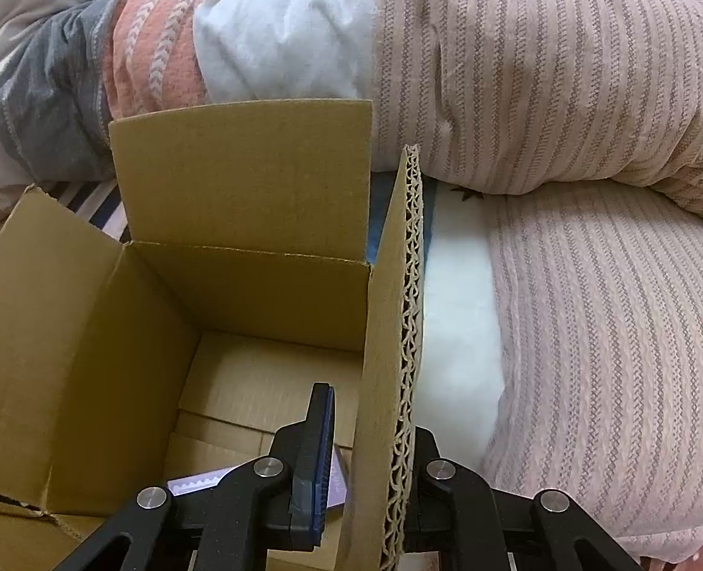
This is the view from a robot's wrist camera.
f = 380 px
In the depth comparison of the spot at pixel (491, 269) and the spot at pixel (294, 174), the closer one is the spot at pixel (294, 174).
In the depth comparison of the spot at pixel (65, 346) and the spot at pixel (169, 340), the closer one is the spot at pixel (65, 346).
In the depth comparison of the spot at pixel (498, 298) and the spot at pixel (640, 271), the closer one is the spot at pixel (640, 271).
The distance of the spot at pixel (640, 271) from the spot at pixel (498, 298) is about 11.0 centimetres.
